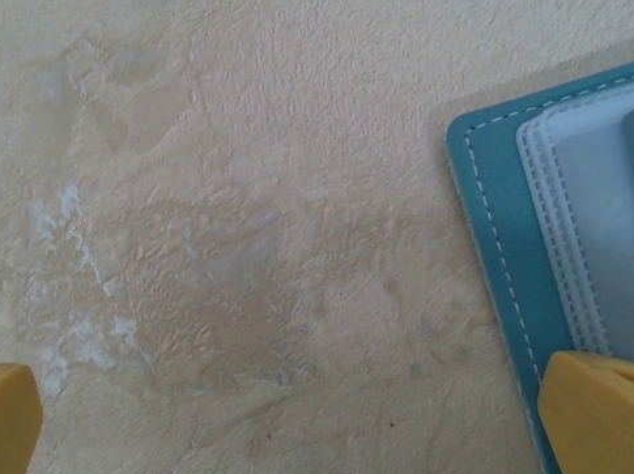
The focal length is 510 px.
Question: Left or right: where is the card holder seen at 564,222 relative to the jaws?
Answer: Confirmed: right.

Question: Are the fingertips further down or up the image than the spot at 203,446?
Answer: In the image, the fingertips appear further up.

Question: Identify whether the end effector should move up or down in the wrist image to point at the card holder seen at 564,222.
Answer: Should be up.

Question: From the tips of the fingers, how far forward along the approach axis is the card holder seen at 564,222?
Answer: About 1.0cm along the axis.

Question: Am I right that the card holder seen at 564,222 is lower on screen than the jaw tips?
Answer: No.

